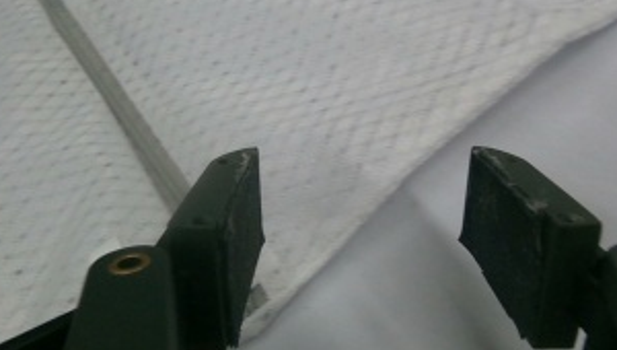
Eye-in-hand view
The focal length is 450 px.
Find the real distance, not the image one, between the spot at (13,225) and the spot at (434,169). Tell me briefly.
Roughly 14.5 cm.
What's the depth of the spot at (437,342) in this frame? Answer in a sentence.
That's 11.5 cm.
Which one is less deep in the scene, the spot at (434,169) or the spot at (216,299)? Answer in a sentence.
Pretty sure it's the spot at (216,299).
